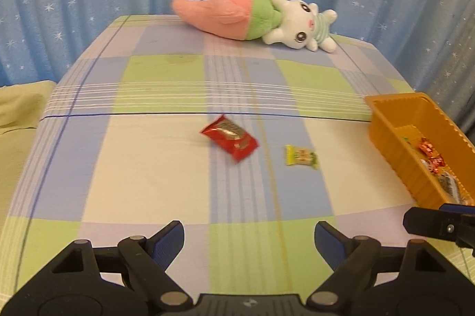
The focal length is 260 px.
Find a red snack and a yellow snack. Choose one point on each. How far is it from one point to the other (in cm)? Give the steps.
Red snack: pixel (229, 138), depth ≈ 31.2 cm
Yellow snack: pixel (301, 156), depth ≈ 33.6 cm
Offset in the image plane ≈ 9.5 cm
Depth offset = 33.6 − 31.2 = 2.4 cm
Straight-line distance = √(offset in the image plane² + depth offset²) = √(9.5² + 2.4²) = 9.8 cm
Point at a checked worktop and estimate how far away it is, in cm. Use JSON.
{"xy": [153, 165], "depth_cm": 29.9}
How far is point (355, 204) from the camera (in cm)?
30.9
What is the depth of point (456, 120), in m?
1.074
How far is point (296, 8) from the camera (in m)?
0.486
